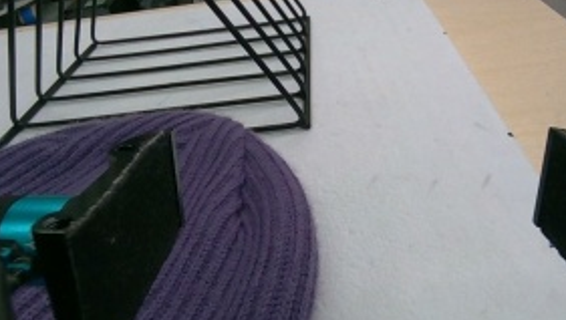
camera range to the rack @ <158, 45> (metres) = 0.368
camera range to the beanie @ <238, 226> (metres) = 0.173
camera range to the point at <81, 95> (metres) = 0.312
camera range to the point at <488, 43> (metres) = 0.325
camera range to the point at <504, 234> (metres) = 0.165
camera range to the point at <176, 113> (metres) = 0.232
